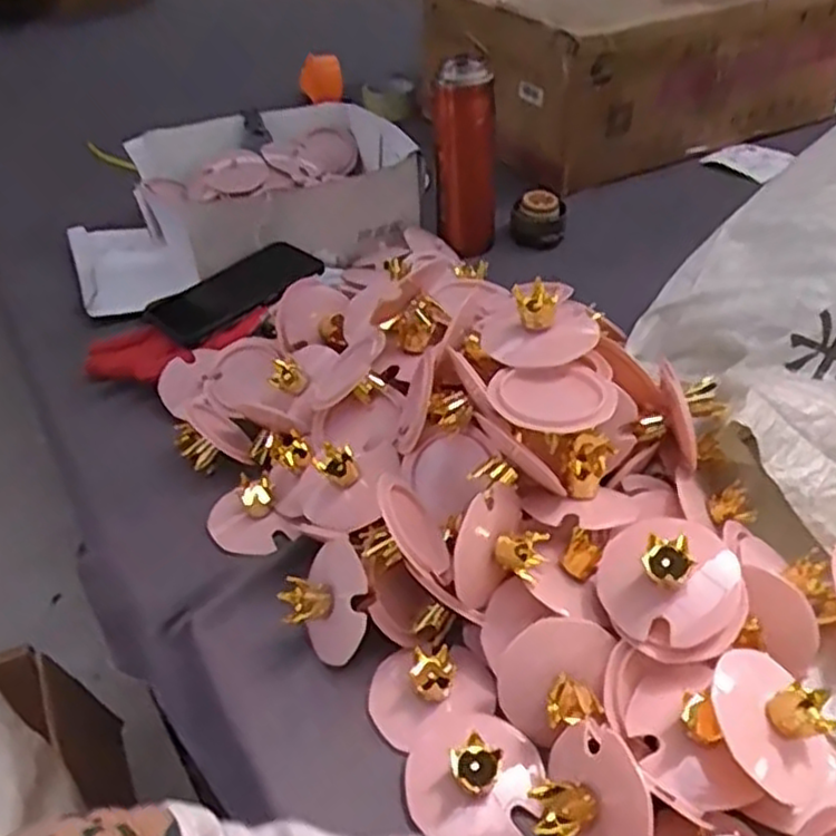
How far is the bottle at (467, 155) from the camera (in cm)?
89.7
